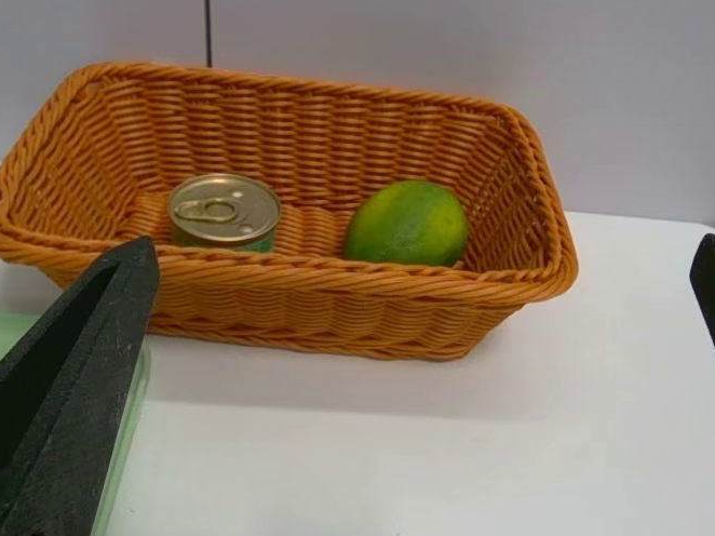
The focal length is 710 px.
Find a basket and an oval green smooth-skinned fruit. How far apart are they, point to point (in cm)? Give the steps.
Basket: pixel (143, 125), depth ≈ 47.0 cm
Oval green smooth-skinned fruit: pixel (406, 228), depth ≈ 39.3 cm
Difference in the image plane ≈ 18.7 cm
Depth difference = 47.0 - 39.3 = 7.7 cm
Total distance = √(difference in the image plane² + depth difference²) = √(18.7² + 7.7²) = 20.2 cm
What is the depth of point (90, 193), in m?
0.43
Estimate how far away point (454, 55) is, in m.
0.46
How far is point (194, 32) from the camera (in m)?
0.45
